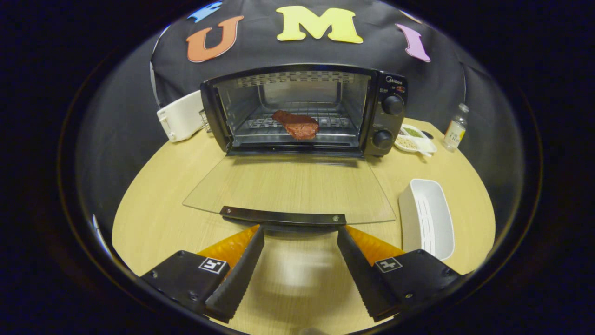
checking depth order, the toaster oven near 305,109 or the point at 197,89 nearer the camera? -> The toaster oven near 305,109
